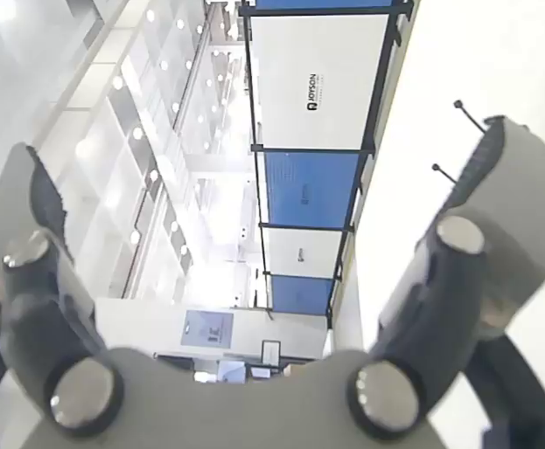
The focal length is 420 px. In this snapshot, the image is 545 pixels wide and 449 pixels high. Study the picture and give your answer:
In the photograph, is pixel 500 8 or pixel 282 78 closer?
pixel 500 8

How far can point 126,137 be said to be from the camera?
6.427 meters

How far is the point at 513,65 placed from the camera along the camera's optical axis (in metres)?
0.269

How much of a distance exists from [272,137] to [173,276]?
15.316 ft

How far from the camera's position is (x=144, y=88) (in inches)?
242.01

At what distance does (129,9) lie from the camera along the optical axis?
18.503 ft

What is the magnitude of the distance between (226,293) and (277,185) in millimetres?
3506

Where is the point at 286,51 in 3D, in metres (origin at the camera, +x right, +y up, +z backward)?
(0.118, 1.208, -2.555)

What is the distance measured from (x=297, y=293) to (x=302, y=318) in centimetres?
40.4

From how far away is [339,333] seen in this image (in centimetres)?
475.8

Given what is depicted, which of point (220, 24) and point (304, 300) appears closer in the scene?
point (304, 300)

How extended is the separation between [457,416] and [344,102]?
8.990ft

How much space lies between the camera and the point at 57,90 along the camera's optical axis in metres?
4.988

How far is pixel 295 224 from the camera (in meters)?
4.133

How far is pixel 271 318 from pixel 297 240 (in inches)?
59.13

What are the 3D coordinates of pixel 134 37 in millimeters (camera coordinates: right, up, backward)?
(-2068, 2825, -5395)

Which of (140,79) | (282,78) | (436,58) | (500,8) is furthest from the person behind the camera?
(140,79)

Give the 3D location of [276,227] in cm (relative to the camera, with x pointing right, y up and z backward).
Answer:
(6.2, 2.2, -419.5)

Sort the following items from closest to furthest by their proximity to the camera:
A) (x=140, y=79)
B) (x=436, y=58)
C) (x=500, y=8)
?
(x=500, y=8) < (x=436, y=58) < (x=140, y=79)

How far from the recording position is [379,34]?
7.989 ft

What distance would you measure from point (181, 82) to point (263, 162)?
4341mm

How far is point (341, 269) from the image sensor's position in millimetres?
4695

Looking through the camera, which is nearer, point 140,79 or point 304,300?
point 304,300
